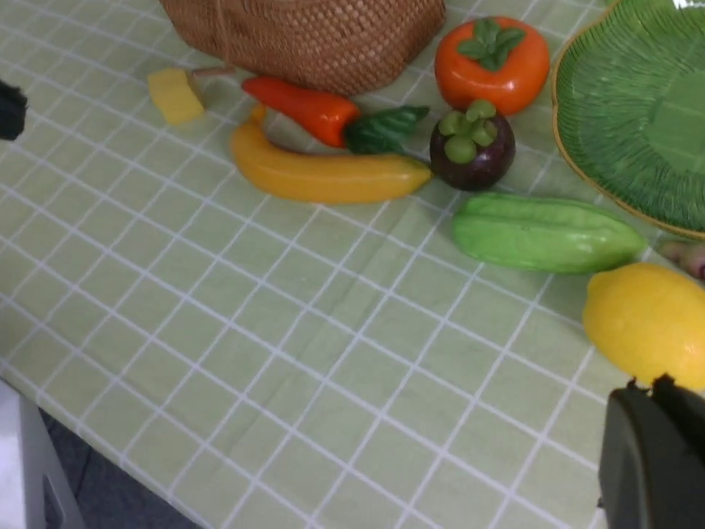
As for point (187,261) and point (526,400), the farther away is point (187,261).
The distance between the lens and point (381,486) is 416 millimetres.
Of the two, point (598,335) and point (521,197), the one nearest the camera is point (598,335).
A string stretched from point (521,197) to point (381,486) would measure 211 millimetres.
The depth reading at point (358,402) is 447 millimetres.
